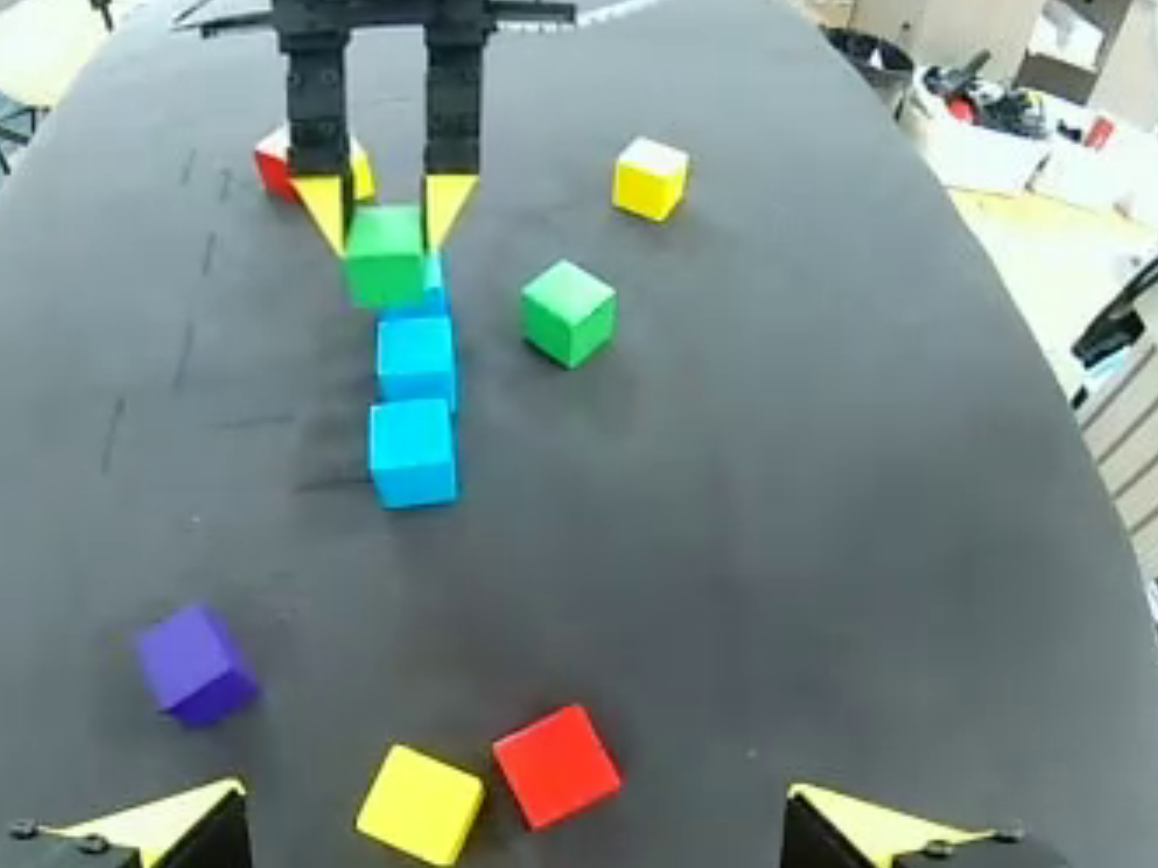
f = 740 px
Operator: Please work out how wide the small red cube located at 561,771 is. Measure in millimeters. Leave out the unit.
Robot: 30
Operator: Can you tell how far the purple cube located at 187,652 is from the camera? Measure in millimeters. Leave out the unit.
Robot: 236
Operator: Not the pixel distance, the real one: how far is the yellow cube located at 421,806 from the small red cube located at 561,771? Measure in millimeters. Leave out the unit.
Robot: 44
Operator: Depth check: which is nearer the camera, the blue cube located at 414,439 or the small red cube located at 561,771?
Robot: small red cube
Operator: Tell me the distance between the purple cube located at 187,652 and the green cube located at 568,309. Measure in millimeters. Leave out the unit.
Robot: 203
